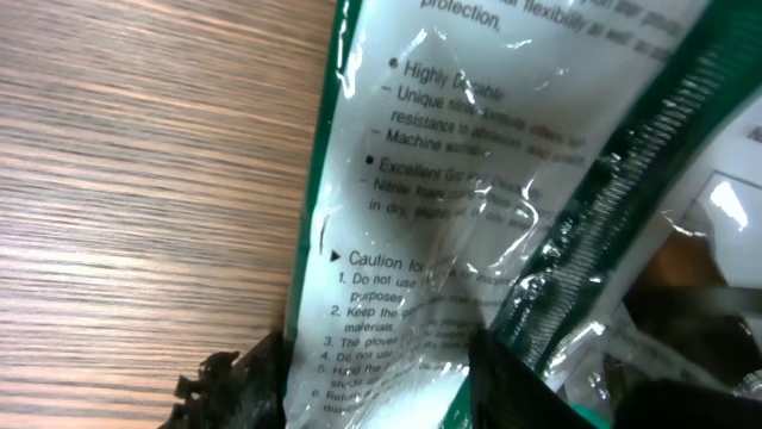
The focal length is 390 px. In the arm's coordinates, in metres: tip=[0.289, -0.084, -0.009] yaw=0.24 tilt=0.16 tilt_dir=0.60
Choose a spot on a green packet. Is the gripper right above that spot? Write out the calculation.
Green packet: at (519, 113)
Going straight down, the gripper lands at: (379, 352)
Gap right in the picture ~ 0.025 m
Gap up in the picture ~ 0.058 m
Picture right, in the arm's axes = (cos(yaw), sin(yaw)) = (cos(0.24), sin(0.24)) = (0.971, 0.238)
Picture up, in the arm's axes = (-sin(yaw), cos(yaw)) = (-0.238, 0.971)
Move = gap right * picture right + gap up * picture up = 0.025 * (0.971, 0.238) + 0.058 * (-0.238, 0.971) = (0.010, 0.062) m
Target = tip + move = (0.289, -0.084) + (0.010, 0.062) = (0.299, -0.022) m
Length of the move = sqrt(0.010**2 + 0.062**2) = 0.063 m
Lined up (within 0.02 m)? 0.063 >= 0.02, so no
